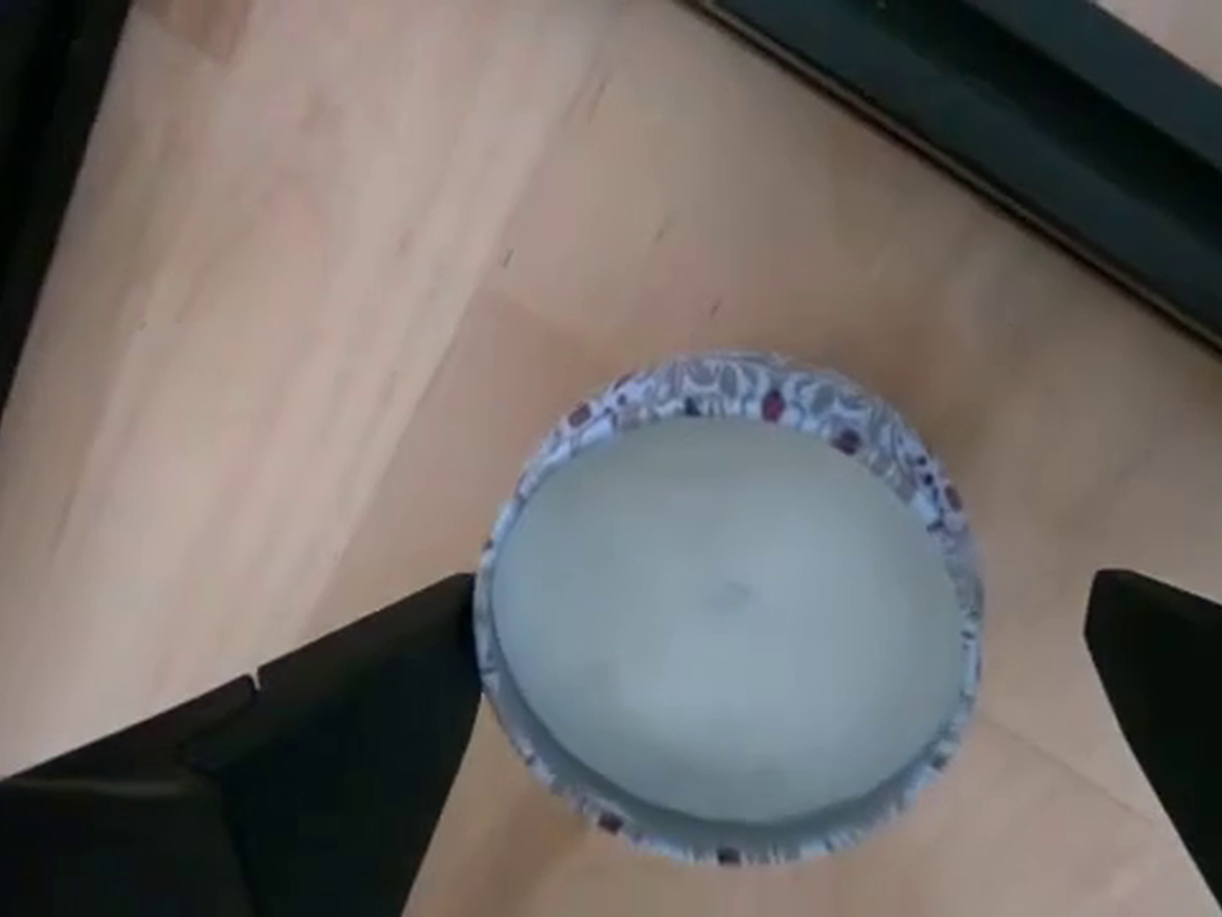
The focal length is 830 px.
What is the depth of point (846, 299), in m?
0.118
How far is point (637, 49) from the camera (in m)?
0.114
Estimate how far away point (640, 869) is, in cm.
15.2
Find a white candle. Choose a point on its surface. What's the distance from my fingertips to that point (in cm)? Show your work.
Where the fingertips would meet: at (788, 603), depth ≈ 10.9 cm
White candle: at (729, 625), depth ≈ 9.9 cm
Ahead = object depth − fingertip depth = 9.9 − 10.9 = -1.0 cm
Right of the fingertips ≈ -0.8 cm
Down from the fingertips ≈ 0.1 cm
Distance = √(ahead² + right² + down²) = √((-1.0)² + (-0.8)² + 0.1²) = 1.3 cm
